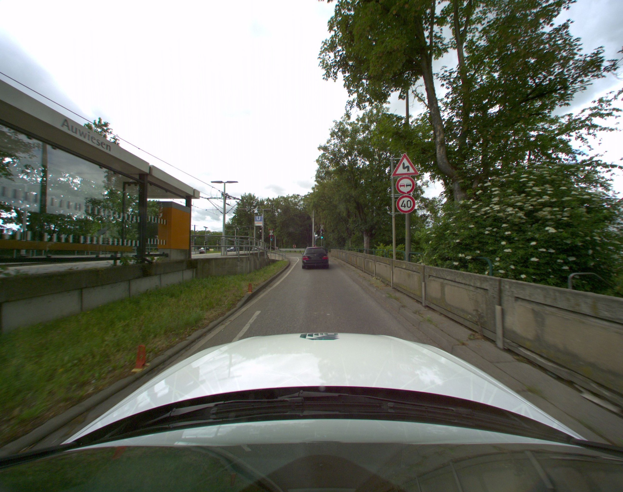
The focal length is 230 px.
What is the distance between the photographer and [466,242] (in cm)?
738

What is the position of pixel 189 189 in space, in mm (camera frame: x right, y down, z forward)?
(-4731, -2043, 8689)

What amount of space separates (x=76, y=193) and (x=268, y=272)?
2317 centimetres

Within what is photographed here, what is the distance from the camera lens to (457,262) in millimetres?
7697

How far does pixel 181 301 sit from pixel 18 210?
30.8 meters

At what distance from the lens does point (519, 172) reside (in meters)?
7.23

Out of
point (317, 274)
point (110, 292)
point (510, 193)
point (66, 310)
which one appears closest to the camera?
point (66, 310)

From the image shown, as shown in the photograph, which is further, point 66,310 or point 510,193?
point 510,193

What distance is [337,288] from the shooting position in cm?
837

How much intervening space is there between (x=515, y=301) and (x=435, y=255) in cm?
635

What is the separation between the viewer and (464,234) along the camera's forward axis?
7.09 meters

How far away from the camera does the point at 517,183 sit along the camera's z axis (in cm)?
714

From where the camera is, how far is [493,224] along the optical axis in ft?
24.0

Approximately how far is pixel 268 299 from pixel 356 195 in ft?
52.1

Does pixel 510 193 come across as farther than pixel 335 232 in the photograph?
No

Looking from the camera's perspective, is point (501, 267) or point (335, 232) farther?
point (335, 232)

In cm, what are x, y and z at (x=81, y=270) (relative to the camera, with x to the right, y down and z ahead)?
(-464, 50, 462)

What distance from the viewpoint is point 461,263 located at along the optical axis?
25.4ft

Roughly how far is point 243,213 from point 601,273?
67.6 m

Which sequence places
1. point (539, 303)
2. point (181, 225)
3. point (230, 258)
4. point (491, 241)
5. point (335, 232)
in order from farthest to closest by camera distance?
1. point (335, 232)
2. point (230, 258)
3. point (181, 225)
4. point (491, 241)
5. point (539, 303)

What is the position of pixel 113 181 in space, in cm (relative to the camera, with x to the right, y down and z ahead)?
(-632, -194, 729)

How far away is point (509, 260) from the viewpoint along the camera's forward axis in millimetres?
6732

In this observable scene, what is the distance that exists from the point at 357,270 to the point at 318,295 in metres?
5.46
